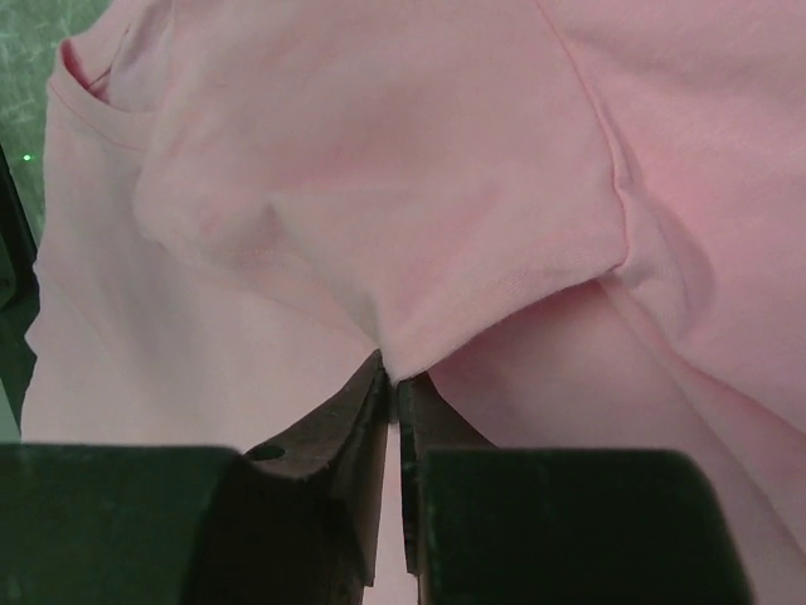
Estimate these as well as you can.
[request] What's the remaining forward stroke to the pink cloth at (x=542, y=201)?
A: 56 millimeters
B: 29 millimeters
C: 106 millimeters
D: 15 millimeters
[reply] D: 15 millimeters
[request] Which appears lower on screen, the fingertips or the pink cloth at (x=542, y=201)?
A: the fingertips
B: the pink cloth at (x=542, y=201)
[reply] A: the fingertips
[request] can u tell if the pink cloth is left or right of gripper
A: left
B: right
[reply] B: right
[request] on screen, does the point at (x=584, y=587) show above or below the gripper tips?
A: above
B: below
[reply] B: below
